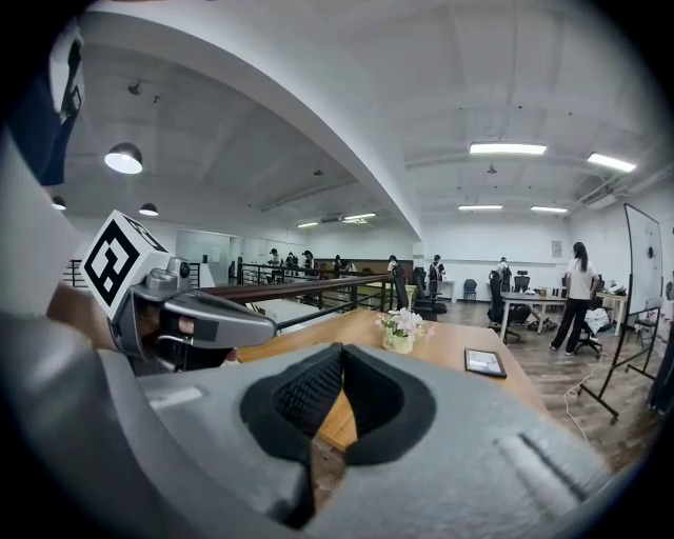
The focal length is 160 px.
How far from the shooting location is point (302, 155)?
3.125 meters

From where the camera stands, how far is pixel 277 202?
560.1cm

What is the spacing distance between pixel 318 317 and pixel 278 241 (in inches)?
220.51

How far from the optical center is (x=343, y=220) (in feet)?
19.459

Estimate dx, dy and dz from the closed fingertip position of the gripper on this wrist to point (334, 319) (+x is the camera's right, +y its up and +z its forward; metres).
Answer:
(-0.036, -0.300, 0.907)

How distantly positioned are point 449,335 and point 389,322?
46.0 cm

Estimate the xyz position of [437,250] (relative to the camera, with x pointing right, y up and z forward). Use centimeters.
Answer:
(350.1, 57.8, 523.4)

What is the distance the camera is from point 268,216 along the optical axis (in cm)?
619.9

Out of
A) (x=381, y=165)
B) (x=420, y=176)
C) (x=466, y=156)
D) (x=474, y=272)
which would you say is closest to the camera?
(x=381, y=165)

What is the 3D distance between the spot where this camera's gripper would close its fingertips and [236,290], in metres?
0.677

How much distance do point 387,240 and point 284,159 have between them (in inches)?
176.39

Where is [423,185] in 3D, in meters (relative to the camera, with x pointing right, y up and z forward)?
(2.371, 2.296, 3.967)

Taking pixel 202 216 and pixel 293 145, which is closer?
pixel 293 145

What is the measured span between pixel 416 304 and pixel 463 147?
10.948 feet

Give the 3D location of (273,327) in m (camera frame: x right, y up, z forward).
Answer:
(-0.068, -0.063, 0.147)

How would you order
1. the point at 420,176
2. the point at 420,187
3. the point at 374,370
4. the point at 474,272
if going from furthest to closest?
the point at 474,272, the point at 420,187, the point at 420,176, the point at 374,370

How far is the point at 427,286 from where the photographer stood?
5.201m

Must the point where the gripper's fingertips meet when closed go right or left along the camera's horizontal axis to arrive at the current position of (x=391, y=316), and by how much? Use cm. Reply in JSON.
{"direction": "right", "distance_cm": 21.2}

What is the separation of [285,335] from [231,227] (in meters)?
6.168

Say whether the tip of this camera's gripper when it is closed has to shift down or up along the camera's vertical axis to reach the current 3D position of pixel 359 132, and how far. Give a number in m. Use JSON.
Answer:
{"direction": "up", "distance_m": 1.559}

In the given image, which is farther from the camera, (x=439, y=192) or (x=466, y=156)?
(x=439, y=192)

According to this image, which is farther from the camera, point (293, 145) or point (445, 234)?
point (445, 234)

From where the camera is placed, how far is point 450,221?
16.345 feet

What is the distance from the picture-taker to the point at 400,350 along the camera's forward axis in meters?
0.587

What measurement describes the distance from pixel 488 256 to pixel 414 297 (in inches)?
158.61

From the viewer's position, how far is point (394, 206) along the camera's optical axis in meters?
2.626

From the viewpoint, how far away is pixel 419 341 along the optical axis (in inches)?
27.57
